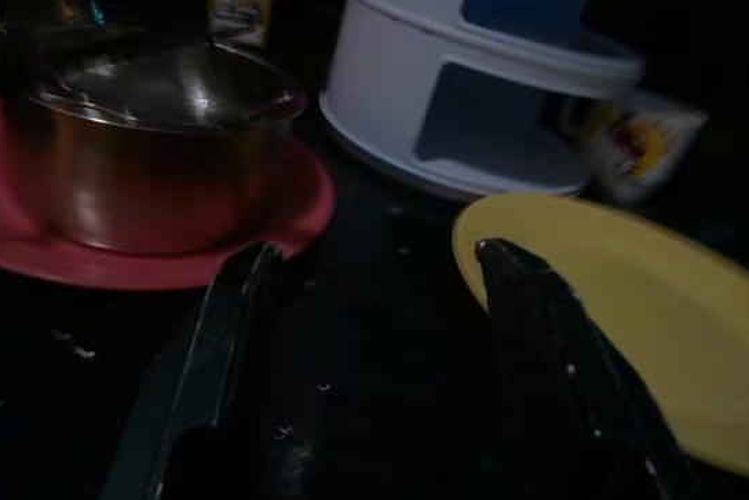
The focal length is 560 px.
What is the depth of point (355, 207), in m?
0.36
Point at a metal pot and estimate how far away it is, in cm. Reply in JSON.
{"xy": [146, 154], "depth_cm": 22.9}
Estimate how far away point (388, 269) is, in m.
0.30
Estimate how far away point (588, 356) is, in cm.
7.5
